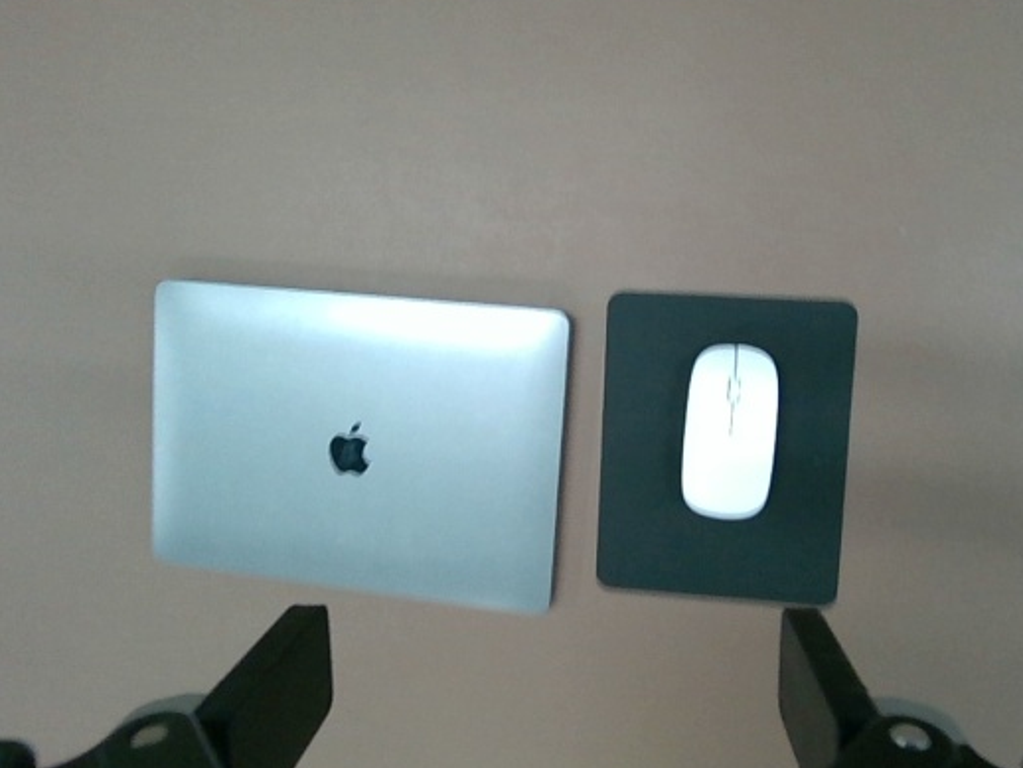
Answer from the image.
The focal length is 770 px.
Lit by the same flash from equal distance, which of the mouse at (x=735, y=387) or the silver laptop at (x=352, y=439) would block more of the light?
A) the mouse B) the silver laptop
B)
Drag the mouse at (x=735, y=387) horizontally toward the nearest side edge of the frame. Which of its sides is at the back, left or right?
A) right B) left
B)
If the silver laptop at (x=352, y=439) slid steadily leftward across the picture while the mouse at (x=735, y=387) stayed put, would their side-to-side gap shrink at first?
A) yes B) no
B)
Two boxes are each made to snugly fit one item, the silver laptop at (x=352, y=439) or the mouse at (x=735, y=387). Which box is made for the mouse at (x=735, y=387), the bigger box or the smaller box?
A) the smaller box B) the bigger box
A)
